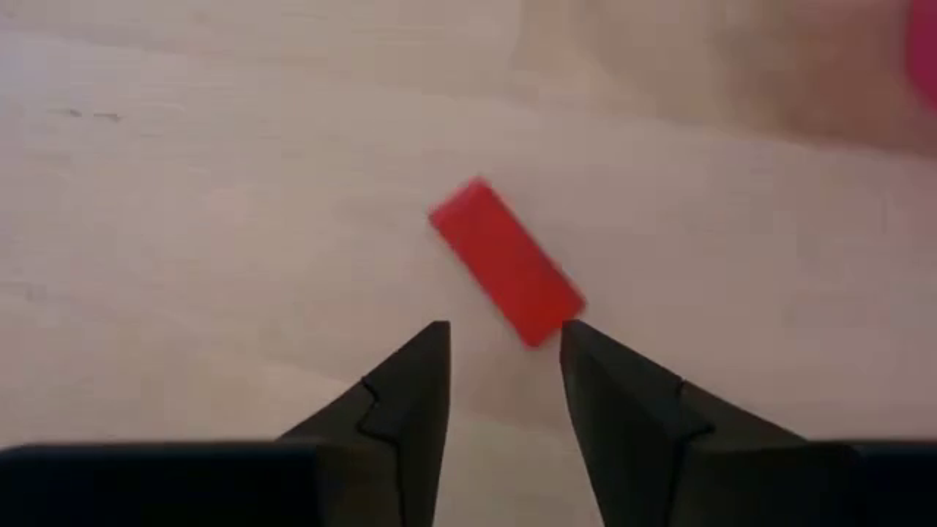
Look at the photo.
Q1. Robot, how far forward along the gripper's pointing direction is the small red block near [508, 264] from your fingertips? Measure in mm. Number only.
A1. 30

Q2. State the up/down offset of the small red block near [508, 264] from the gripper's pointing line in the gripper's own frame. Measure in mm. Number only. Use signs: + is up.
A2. 8

